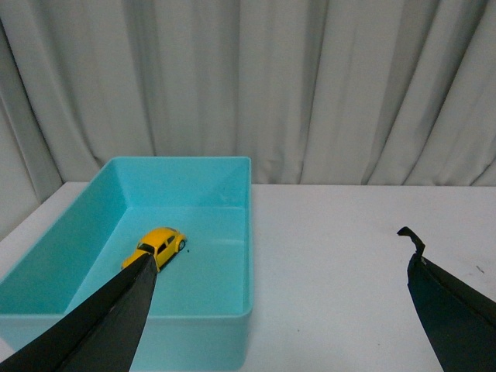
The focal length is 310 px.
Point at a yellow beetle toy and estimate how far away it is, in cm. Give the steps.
Location: (159, 245)
Opposite edges: (141, 239), (165, 264)
Apparent span = √((165 - 141)² + (264 - 239)²) = 35 px
True span ≈ 4.8 cm
Distance = focal length · true span / apparent span = 310 · 4.8 / 35 = 42.5 cm
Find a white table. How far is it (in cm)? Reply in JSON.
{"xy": [349, 263], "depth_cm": 46.1}
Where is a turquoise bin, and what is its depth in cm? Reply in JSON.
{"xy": [232, 186], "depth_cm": 55.7}
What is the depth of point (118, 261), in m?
0.45
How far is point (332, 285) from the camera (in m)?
0.42
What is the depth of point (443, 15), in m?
0.45
